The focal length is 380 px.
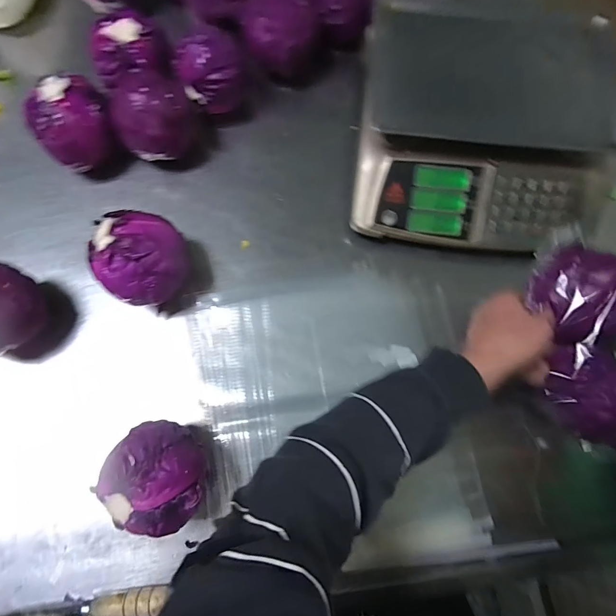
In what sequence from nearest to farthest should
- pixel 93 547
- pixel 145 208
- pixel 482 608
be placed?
pixel 93 547
pixel 145 208
pixel 482 608

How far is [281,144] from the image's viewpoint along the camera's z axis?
23.25 inches

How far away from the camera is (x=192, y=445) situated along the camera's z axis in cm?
39.9

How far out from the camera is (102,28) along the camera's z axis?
19.37 inches

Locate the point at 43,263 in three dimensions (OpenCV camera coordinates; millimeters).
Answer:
(-362, -61, 496)

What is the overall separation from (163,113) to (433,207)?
0.387m

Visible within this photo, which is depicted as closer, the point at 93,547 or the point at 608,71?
the point at 93,547

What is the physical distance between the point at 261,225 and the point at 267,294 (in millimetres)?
112

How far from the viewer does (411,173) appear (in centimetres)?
51.8

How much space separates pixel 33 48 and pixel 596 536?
116.9cm

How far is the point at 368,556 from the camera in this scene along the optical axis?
1.395ft

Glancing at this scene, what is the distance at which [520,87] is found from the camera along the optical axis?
539 mm

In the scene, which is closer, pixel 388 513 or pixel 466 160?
pixel 388 513

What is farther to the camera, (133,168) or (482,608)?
(482,608)

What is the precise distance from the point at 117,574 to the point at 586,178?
759 millimetres

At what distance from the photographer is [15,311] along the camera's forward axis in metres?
0.415

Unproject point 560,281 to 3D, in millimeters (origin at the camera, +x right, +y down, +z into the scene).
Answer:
(270, -29, 419)

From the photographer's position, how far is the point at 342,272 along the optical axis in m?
0.541

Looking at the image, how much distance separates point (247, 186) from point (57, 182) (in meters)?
0.288

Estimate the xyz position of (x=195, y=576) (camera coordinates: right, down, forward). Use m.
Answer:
(-0.061, 0.145, 0.202)

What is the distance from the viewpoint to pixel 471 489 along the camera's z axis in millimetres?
471

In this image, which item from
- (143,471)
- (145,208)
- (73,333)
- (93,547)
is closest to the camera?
(143,471)

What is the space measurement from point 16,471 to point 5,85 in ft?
1.932
